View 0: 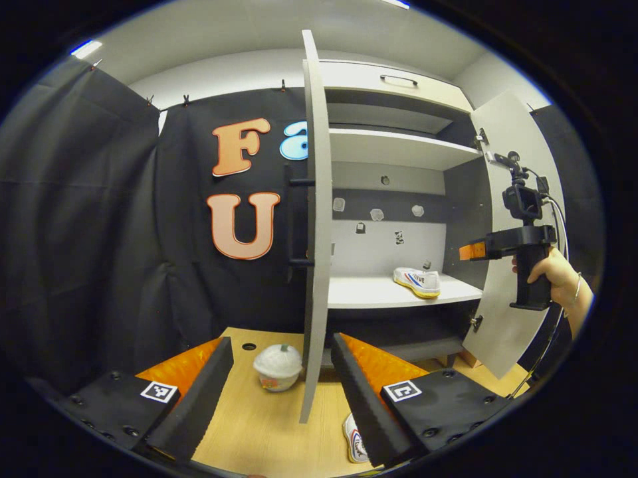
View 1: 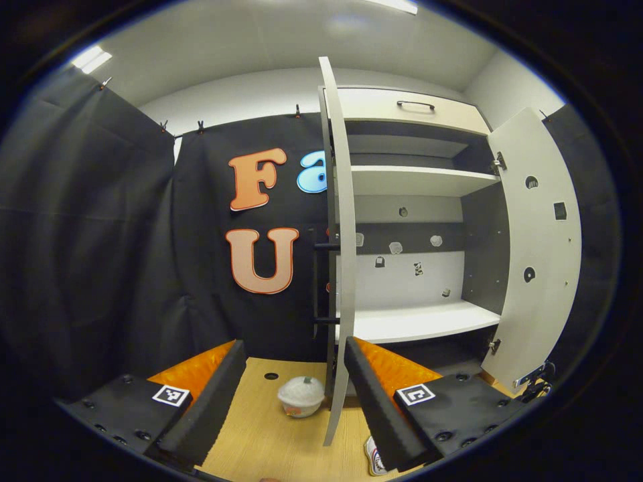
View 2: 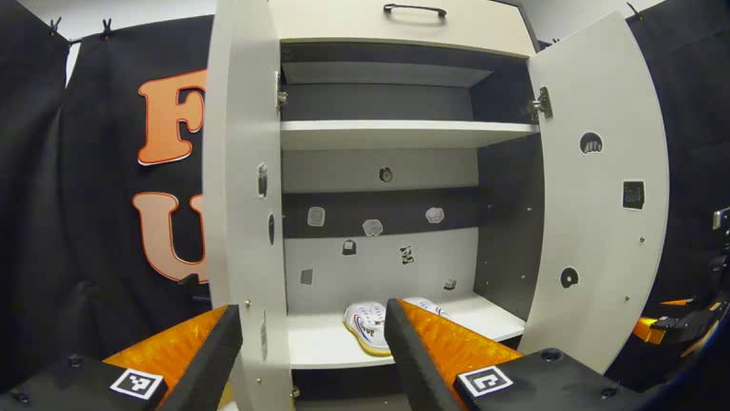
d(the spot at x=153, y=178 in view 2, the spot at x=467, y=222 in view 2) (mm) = 903
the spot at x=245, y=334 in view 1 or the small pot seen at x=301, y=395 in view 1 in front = small pot seen at x=301, y=395 in view 1
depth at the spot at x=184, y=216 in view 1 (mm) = 980
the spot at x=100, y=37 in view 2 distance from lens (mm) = 622
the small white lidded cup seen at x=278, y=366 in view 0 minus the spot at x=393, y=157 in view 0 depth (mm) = -124
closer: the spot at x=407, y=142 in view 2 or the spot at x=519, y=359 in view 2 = spot at x=519, y=359 in view 2
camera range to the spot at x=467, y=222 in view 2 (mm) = 802
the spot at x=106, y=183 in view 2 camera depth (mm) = 696
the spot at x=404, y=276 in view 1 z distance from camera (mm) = 684
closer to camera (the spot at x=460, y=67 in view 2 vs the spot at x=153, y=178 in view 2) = spot at x=460, y=67 in view 2
